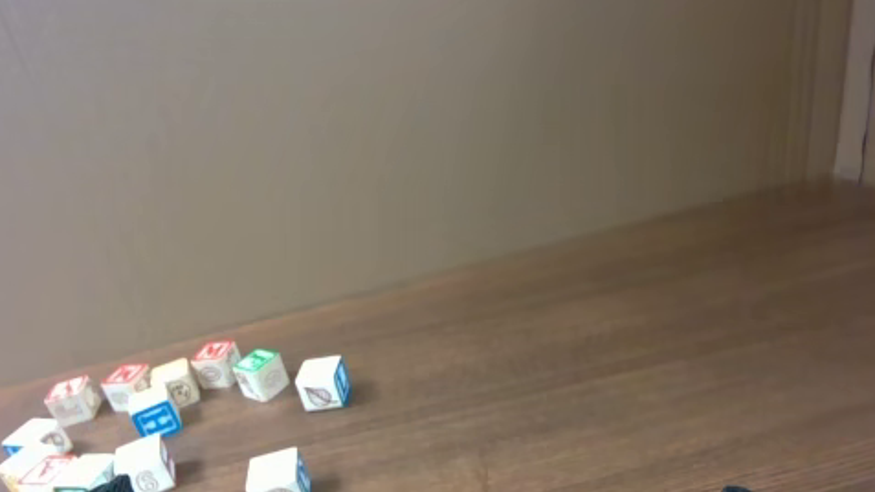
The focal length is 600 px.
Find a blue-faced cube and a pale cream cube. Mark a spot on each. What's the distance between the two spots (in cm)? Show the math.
Blue-faced cube: at (155, 413), depth ~ 46.2 cm
Pale cream cube: at (276, 474), depth ~ 35.3 cm
Gap in the image plane ~ 12.3 cm
Depth gap = 46.2 - 35.3 = 10.9 cm
Total distance = sqrt(gap in the image plane**2 + depth gap**2) = sqrt(12.3**2 + 10.9**2) = 16.4 cm
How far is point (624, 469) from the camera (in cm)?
33.8
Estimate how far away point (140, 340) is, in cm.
62.3
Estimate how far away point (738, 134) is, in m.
0.628
